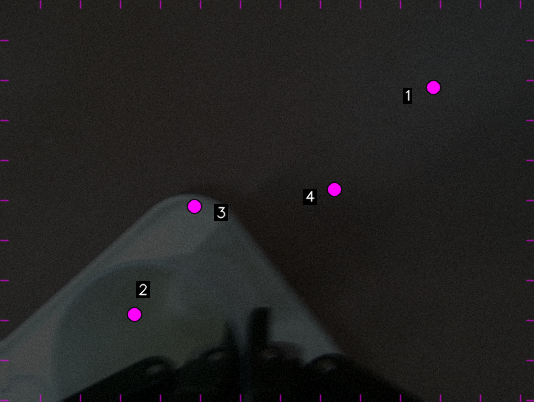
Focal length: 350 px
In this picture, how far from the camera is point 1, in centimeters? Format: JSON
{"result_cm": 18.6}
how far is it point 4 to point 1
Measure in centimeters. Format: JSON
{"result_cm": 7.6}
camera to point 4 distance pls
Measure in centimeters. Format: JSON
{"result_cm": 20.0}
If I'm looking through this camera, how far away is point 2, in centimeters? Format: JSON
{"result_cm": 18.3}
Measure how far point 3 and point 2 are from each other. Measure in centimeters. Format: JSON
{"result_cm": 6.7}
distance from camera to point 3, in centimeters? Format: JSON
{"result_cm": 20.8}
